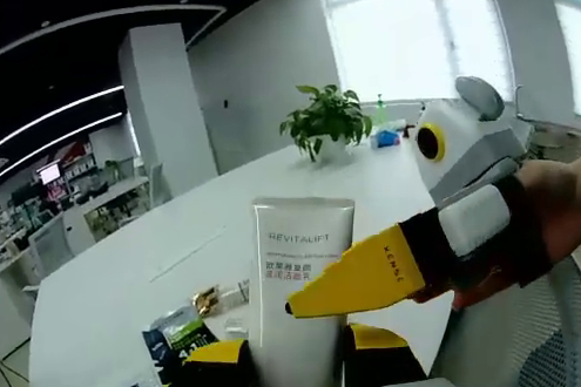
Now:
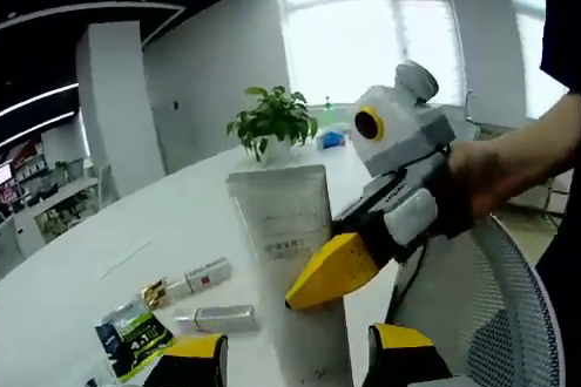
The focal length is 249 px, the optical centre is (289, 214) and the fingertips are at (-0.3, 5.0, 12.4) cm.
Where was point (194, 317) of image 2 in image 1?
[246, 328]
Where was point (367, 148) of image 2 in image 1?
[428, 168]
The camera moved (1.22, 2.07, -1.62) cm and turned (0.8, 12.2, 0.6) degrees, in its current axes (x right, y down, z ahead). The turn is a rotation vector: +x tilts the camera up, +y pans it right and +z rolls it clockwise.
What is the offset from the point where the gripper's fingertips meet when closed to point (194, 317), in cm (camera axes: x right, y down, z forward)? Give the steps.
In image 1: (246, 328)
Lens distortion: noticeable, but triangulation still works here
Corrected for the turn = (246, 328) rotated by (-0.8, -12.2, -0.6) degrees = (189, 340)
Shift in y = 340 - 317 = 23 px
Pixels from centre = 340 - 214 = 126 px
Depth = (focal length * move down - pixels from centre * move ahead) / shift = (249 * 2.07 - 126 * (-1.62)) / 23 = (515.43 - (-204.12)) / 23 = 719.55 / 23 = 31.3 cm
Right of the camera ≈ -13.6 cm
Down from the camera ≈ 14.5 cm
From the fingertips = (right, down, depth) - fingertips = (-13.6, 14.5, 31.3) - (-0.3, 5.0, 12.4) = (-13.3, 9.5, 18.9) cm
Is that point where the fingertips would close? no
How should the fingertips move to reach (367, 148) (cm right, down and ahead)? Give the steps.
In image 1: (428, 168)
Lens distortion: too large to triangulate
Depth by eye ≈ 19.1 cm
Right of the camera ≈ 6.4 cm
Down from the camera ≈ -5.4 cm
From the fingertips = (right, down, depth) - fingertips = (6.4, -5.4, 19.1) - (-0.3, 5.0, 12.4) = (6.7, -10.4, 6.7) cm
Is that point where the fingertips would close? no
